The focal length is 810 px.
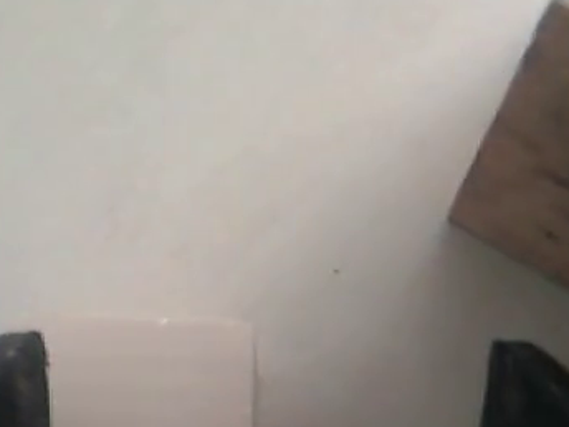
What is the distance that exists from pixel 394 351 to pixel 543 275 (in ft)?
0.121

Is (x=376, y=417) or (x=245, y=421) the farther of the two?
(x=376, y=417)

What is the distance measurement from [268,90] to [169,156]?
30 mm

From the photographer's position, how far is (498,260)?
0.183 metres

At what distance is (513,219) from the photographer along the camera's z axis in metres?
0.164

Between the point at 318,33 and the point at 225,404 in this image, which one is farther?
the point at 318,33

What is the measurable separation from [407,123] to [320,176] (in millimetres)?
26

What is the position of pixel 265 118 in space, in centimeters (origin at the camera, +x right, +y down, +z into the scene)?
(-0.5, -2.3, 19.7)

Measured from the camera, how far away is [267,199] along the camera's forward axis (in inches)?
7.41

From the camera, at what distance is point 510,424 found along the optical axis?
4.33 inches

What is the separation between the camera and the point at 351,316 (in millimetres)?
178

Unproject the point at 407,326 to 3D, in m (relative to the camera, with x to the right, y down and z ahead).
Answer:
(0.026, 0.024, 0.177)

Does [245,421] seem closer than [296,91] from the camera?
Yes

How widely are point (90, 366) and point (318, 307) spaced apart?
0.057 m

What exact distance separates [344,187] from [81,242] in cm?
6.1

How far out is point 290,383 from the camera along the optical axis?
0.172m

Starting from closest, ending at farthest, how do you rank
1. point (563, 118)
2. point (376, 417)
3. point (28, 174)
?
point (563, 118) → point (376, 417) → point (28, 174)

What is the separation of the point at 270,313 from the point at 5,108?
0.083 meters

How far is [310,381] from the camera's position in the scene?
0.172 m

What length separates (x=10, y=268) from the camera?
18.1 centimetres

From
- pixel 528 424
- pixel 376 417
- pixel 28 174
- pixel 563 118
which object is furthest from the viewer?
pixel 28 174

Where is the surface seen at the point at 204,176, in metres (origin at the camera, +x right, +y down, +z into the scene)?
(-0.019, -0.009, 0.190)

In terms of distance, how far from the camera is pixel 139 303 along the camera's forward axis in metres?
0.178
